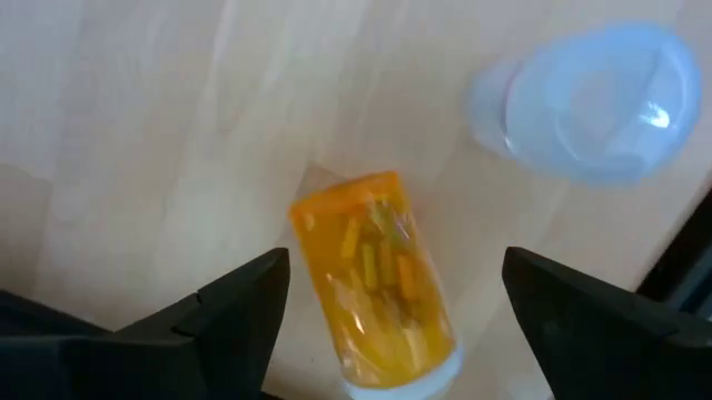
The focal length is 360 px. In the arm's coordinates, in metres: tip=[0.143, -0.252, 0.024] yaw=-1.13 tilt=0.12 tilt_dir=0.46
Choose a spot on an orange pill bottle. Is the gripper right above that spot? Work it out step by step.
Orange pill bottle: at (377, 282)
Spot straight below the gripper: (392, 266)
Offset right in the picture ≈ -0.004 m
Offset up in the picture ≈ -0.005 m
Picture right, in the arm's axes = (cos(yaw), sin(yaw)) = (cos(-1.13), sin(-1.13)) = (0.427, -0.904)
Picture up, in the arm's axes = (-sin(yaw), cos(yaw)) = (0.904, 0.427)
Move = offset right * picture right + offset up * picture up = -0.004 * (0.427, -0.904) + (-0.005) * (0.904, 0.427) = (-0.006, 0.001) m
New position = tip + move = (0.143, -0.252) + (-0.006, 0.001) = (0.137, -0.251) m
Length of the move = sqrt((-0.006)^2 + 0.001^2) = 0.006 m
Lined up (within 0.02 m)? 0.006 < 0.02, so yes
